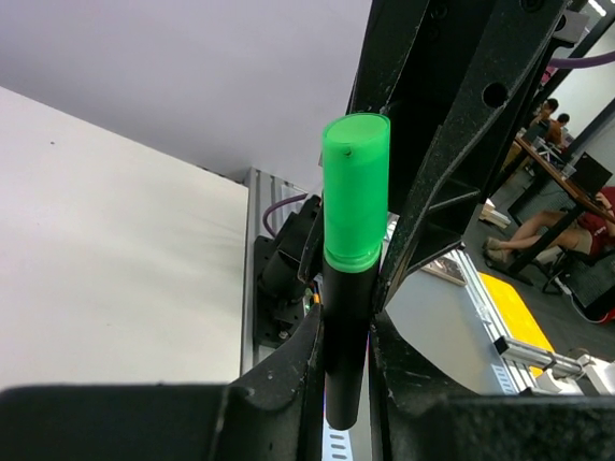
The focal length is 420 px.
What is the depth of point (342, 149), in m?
0.09
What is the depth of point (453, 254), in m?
1.04
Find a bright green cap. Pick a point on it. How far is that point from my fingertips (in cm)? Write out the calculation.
Where the fingertips would meet: pixel (345, 312), depth ≈ 14.9 cm
Bright green cap: pixel (357, 139), depth ≈ 8.8 cm
Ahead = object depth - fingertip depth = 8.8 - 14.9 = -6.1 cm
Right of the fingertips ≈ 0.3 cm
Down from the fingertips ≈ -4.4 cm
Distance = √(ahead² + right² + down²) = √((-6.1)² + 0.3² + (-4.4)²) = 7.5 cm
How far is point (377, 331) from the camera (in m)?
0.12
